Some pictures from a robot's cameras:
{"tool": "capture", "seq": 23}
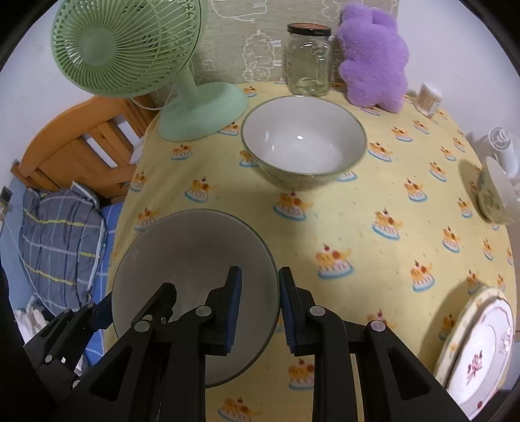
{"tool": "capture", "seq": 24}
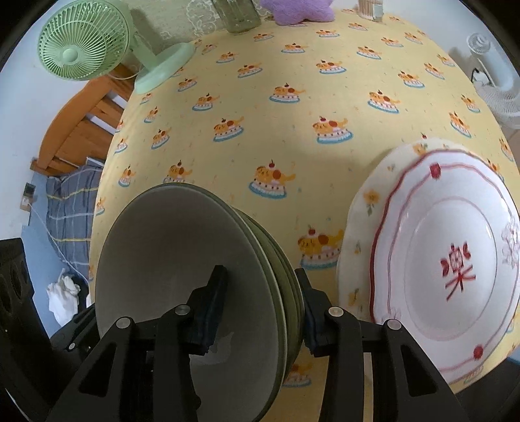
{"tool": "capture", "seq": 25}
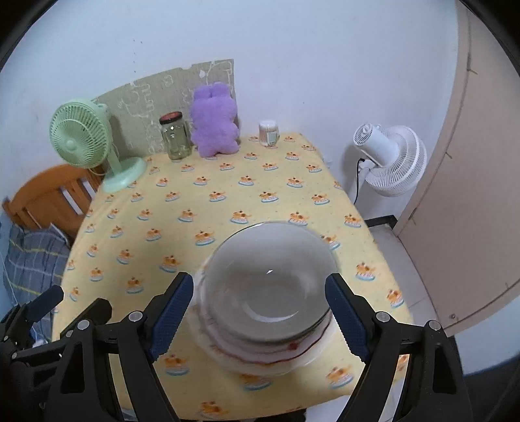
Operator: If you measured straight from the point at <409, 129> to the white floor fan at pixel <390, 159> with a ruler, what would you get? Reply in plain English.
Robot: Measured in 3D, the distance from the point at <409, 129> to the white floor fan at pixel <390, 159> is 0.154 metres.
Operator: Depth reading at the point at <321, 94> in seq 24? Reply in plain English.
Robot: Along the camera's viewing axis, the point at <321, 94> in seq 24 is 0.187 metres out.
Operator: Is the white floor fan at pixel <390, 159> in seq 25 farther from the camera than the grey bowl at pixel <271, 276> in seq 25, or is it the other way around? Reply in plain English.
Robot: Of the white floor fan at pixel <390, 159> in seq 25 and the grey bowl at pixel <271, 276> in seq 25, the more remote from the camera is the white floor fan.
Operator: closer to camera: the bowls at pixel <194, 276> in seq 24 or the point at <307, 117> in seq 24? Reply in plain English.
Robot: Looking at the bowls at pixel <194, 276> in seq 24 and the point at <307, 117> in seq 24, the camera sits closer to the bowls at pixel <194, 276> in seq 24.
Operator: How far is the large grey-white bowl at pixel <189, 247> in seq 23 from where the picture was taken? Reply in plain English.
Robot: The large grey-white bowl at pixel <189, 247> in seq 23 sits 0.152 metres from the camera.
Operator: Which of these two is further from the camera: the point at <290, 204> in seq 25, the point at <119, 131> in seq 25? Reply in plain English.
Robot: Between the point at <290, 204> in seq 25 and the point at <119, 131> in seq 25, the greater distance from the camera belongs to the point at <119, 131> in seq 25.
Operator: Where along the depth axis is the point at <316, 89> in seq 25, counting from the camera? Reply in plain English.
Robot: The z-distance from the camera to the point at <316, 89> in seq 25 is 0.548 metres.
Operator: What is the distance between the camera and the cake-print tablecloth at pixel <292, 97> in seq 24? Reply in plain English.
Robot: The distance between the lens and the cake-print tablecloth at pixel <292, 97> in seq 24 is 0.197 metres.
